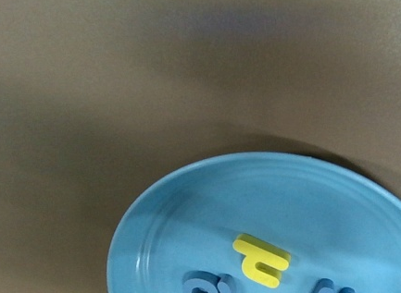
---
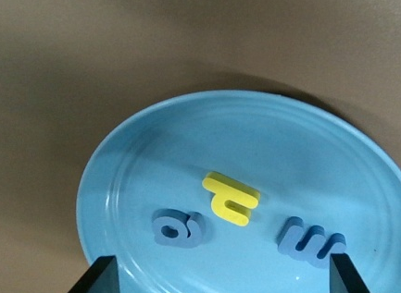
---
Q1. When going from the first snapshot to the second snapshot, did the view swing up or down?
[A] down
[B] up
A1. [A]

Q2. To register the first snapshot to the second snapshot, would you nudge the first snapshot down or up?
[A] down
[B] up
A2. [B]

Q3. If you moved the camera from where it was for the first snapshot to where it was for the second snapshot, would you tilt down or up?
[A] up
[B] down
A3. [B]

